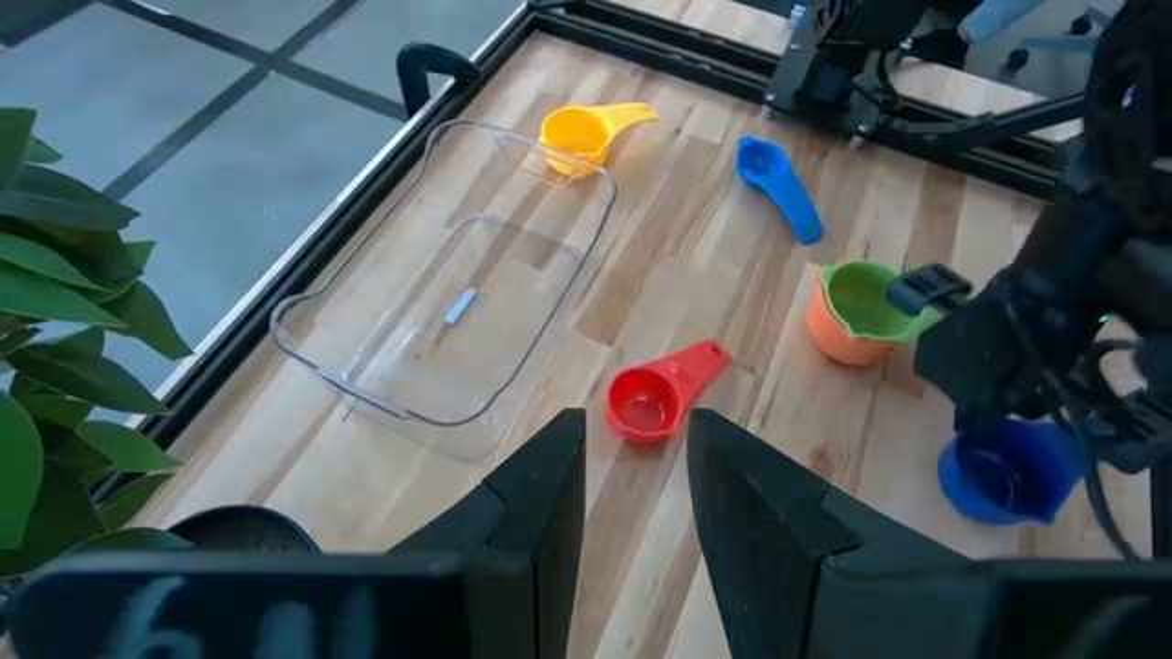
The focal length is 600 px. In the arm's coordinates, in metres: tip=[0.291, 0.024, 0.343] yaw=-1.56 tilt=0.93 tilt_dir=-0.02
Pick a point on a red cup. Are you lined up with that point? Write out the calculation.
Red cup: pixel (652, 392)
Going straight down, the gripper lands at: (586, 644)
Offset right in the image ≈ 0.054 m
Offset up in the image ≈ 0.185 m
Image right, in the arm's axes = (cos(yaw), sin(yaw)) = (cos(-1.56), sin(-1.56)) = (0.011, -1.000)
Image up, in the arm's axes = (-sin(yaw), cos(yaw)) = (1.000, 0.011)
Move = offset right × image right + offset up × image up = 0.054 × (0.011, -1.000) + 0.185 × (1.000, 0.011) = (0.186, -0.052) m
Goal = tip + move = (0.291, 0.024) + (0.186, -0.052) = (0.477, -0.028) m
Distance to move = √(0.186² + (-0.052)²) = 0.193 m
Lined up (within 0.02 m)? 0.193 ≥ 0.02, so no
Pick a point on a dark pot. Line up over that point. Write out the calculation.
Dark pot: pixel (233, 528)
Going straight down, the gripper lands at: (586, 644)
Offset right in the image ≈ -0.212 m
Offset up in the image ≈ 0.051 m
Image right, in the arm's axes = (cos(yaw), sin(yaw)) = (cos(-1.56), sin(-1.56)) = (0.011, -1.000)
Image up, in the arm's axes = (-sin(yaw), cos(yaw)) = (1.000, 0.011)
Move = offset right × image right + offset up × image up = -0.212 × (0.011, -1.000) + 0.051 × (1.000, 0.011) = (0.049, 0.213) m
Goal = tip + move = (0.291, 0.024) + (0.049, 0.213) = (0.340, 0.237) m
Distance to move = √(0.049² + 0.213²) = 0.219 m
Lined up before moving (within 0.02 m)? 0.219 ≥ 0.02, so no
